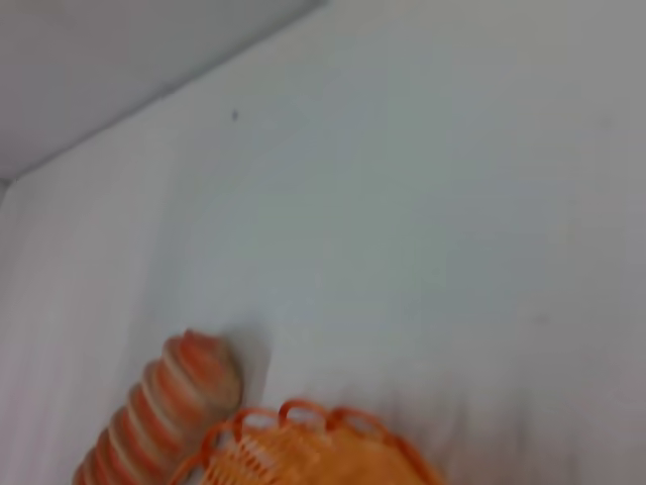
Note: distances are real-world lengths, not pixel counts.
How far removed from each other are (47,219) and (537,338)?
0.58 m

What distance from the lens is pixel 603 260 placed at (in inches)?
8.62

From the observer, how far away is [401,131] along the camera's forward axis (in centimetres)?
31.3

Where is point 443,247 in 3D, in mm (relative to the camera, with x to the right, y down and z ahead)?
(51, 1, 271)

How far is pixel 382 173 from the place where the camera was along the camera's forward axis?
0.31 meters

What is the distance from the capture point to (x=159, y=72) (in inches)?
20.04

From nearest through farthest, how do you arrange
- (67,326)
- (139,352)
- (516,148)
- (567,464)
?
(567,464) → (516,148) → (139,352) → (67,326)

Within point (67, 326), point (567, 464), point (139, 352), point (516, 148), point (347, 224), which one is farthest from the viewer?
point (67, 326)

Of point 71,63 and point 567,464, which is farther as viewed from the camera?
point 71,63

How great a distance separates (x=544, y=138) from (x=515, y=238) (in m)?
0.04

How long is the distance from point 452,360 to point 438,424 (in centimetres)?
2.6

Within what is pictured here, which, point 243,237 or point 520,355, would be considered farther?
point 243,237

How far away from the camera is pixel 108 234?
53.5 centimetres

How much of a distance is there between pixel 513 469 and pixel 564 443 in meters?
0.02

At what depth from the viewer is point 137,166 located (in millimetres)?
539

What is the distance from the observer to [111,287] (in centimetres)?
49.9

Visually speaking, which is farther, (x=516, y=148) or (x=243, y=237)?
(x=243, y=237)

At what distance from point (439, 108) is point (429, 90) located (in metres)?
0.01

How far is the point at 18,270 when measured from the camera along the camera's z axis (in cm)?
67.6

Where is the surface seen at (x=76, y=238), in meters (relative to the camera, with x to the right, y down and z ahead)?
(-0.242, -0.005, 0.587)

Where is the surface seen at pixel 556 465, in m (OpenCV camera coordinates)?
(0.076, 0.075, 0.208)

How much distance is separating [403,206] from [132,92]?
348 millimetres

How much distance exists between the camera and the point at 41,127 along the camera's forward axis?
64.4 cm
